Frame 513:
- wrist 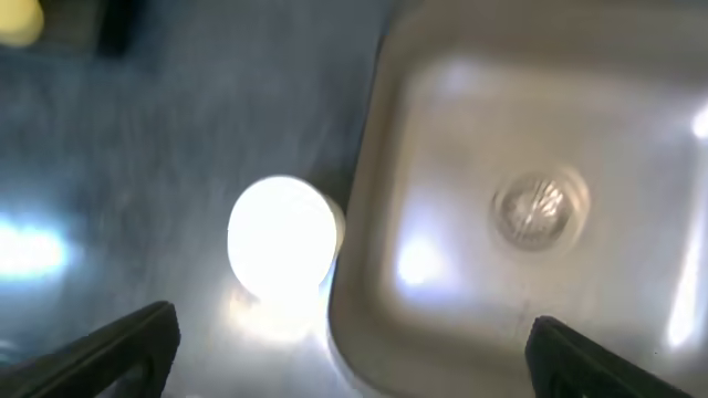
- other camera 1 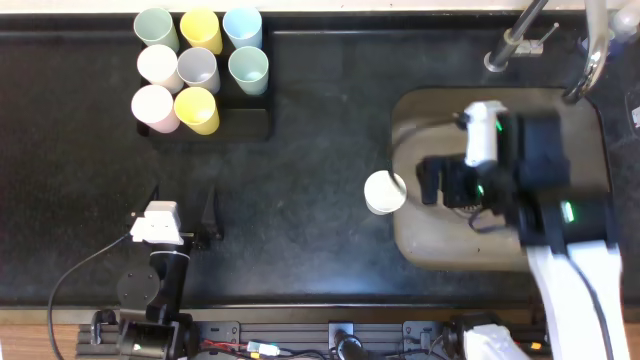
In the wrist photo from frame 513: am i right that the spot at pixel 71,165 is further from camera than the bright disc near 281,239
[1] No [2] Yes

2

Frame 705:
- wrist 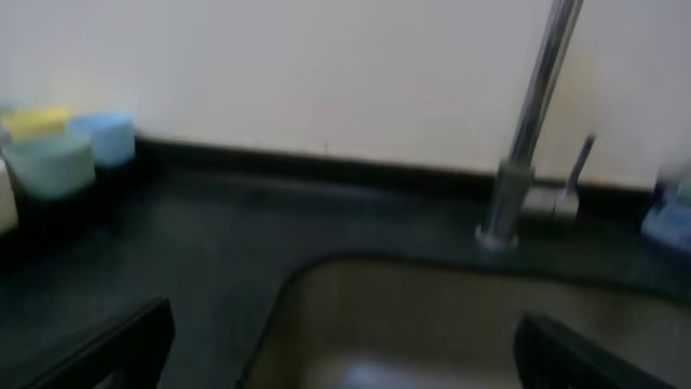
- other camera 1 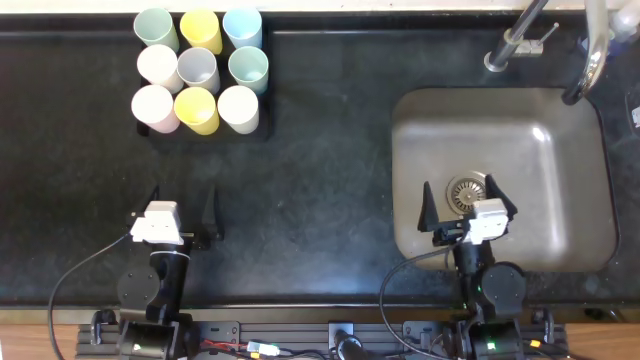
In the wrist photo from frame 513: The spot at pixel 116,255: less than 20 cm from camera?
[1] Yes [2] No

2

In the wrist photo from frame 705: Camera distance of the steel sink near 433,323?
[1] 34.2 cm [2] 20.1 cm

1

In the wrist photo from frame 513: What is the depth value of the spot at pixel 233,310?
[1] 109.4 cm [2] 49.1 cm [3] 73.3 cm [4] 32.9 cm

4

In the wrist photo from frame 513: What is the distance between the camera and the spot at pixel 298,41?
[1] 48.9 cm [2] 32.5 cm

2

